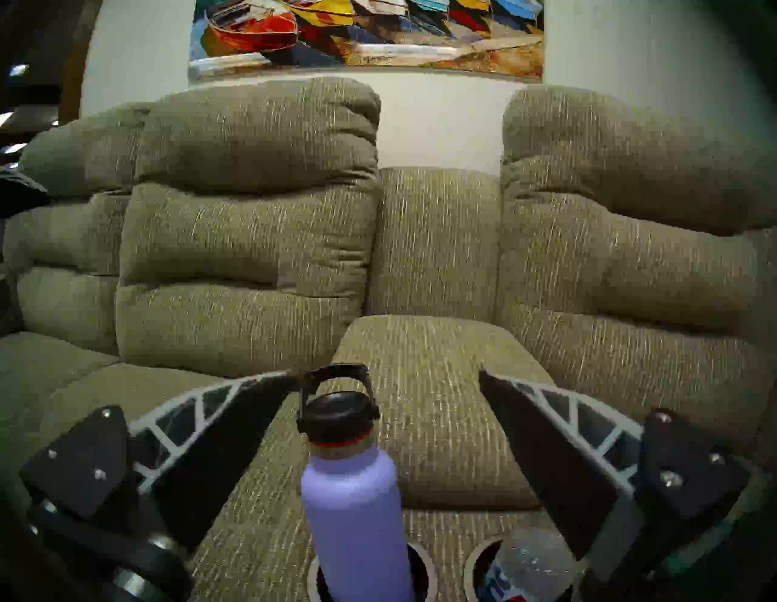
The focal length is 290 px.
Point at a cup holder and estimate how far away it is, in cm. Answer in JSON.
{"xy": [422, 569], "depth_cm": 22.2}
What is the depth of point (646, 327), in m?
0.484
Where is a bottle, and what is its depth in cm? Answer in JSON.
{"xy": [352, 500], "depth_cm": 18.2}
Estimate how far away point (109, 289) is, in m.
0.616
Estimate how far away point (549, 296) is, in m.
0.537
